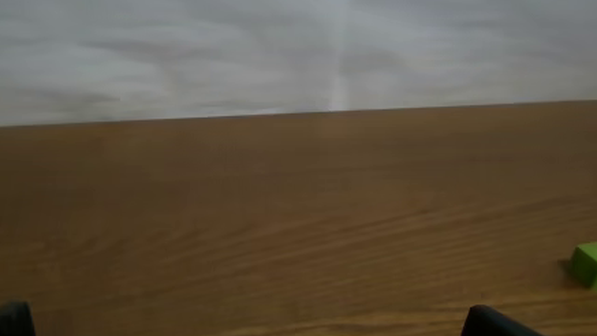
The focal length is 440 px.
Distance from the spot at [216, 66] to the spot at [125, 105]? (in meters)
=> 0.139 meters
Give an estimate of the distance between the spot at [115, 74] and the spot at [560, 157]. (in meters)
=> 0.592 meters
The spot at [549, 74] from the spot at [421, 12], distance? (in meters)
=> 0.267 meters
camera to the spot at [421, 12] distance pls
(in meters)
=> 0.646 meters
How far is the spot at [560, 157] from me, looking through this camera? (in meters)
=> 0.612 meters
